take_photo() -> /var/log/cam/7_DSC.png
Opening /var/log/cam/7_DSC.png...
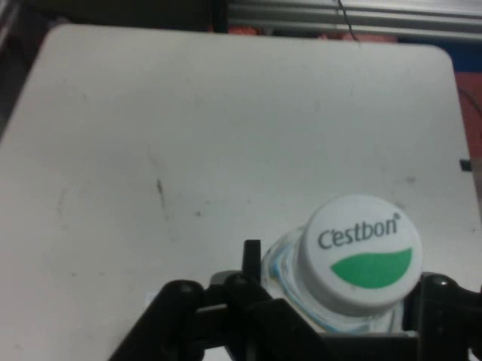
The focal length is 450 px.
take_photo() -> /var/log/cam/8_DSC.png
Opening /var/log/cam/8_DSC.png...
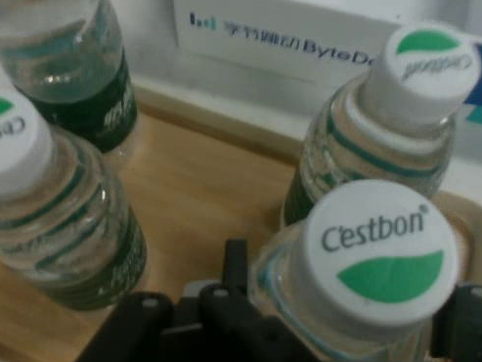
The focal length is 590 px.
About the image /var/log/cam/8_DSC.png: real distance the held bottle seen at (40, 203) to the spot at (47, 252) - 26 mm
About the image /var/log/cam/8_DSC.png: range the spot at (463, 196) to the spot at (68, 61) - 250 mm
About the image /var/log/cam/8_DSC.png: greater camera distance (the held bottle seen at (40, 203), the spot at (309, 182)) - The spot at (309, 182)
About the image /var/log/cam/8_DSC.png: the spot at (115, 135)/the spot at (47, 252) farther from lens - The spot at (115, 135)
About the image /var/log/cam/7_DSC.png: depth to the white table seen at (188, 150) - 575 mm
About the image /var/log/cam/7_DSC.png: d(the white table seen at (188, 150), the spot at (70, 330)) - 244 mm
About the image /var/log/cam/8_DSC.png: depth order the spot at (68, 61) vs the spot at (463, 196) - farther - The spot at (463, 196)
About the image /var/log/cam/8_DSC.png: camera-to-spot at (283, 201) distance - 364 mm
